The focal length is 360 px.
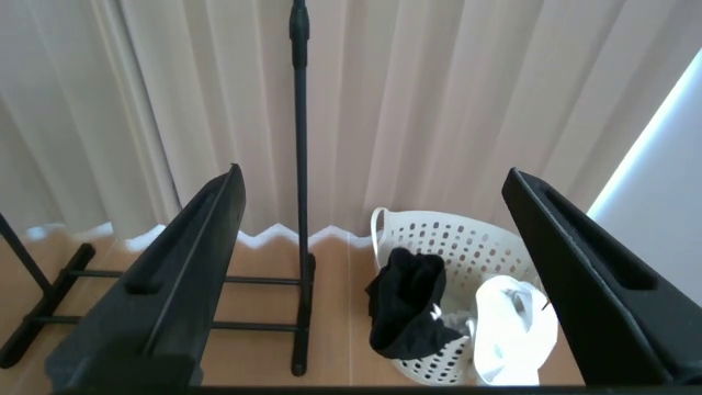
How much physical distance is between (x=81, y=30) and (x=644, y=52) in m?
1.450

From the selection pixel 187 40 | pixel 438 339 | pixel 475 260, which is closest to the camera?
pixel 438 339

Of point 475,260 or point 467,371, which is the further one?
point 475,260

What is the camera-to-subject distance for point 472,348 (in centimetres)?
74.0

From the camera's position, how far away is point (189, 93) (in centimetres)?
96.8

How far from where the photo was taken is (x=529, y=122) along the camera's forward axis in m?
1.086

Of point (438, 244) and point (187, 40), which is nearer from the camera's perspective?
point (187, 40)

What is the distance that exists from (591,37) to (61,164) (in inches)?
61.47

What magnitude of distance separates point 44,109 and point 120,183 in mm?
278

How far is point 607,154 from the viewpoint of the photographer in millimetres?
1168

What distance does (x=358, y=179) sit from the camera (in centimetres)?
119.6

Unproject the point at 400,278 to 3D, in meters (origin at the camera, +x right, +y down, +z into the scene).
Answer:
(0.111, 0.176, 0.775)

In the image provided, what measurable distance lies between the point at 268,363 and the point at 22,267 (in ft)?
3.018

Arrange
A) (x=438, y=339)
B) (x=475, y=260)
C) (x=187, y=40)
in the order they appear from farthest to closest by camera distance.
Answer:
(x=475, y=260) > (x=187, y=40) > (x=438, y=339)

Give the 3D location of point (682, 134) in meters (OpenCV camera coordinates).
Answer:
(0.926, -0.175, 0.982)

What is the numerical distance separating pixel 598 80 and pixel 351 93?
703 millimetres

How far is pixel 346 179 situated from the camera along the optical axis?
3.934ft

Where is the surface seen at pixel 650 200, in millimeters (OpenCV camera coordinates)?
(909, 9, 1065)

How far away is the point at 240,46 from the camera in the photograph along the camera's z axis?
2.959ft

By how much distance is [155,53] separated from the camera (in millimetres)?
879

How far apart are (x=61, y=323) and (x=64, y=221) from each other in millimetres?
360

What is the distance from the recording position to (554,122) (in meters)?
1.089
